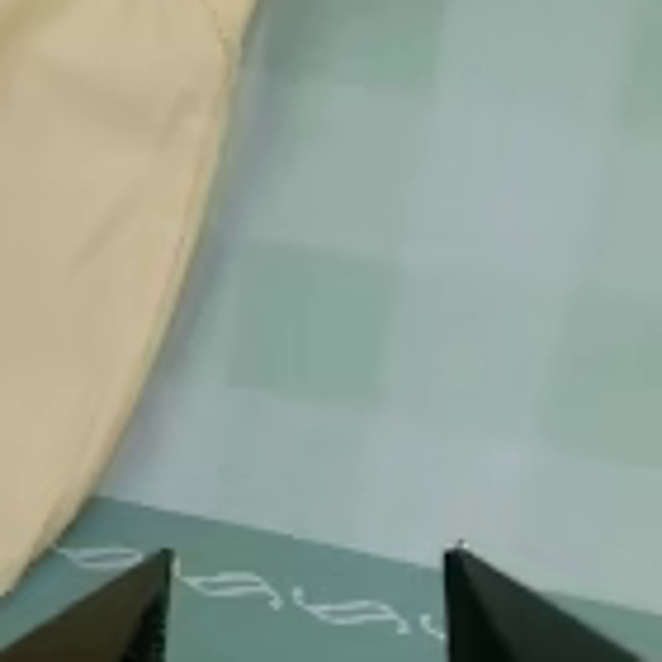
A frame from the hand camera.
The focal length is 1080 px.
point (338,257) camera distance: 269 millimeters
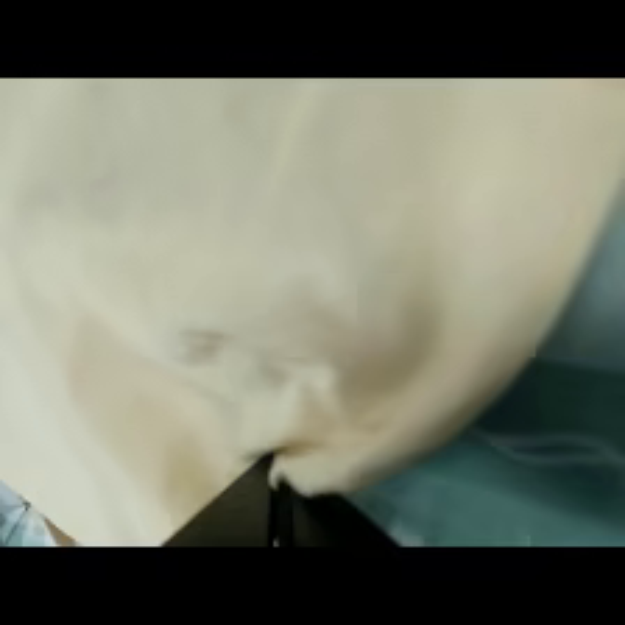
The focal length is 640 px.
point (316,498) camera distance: 157 millimeters
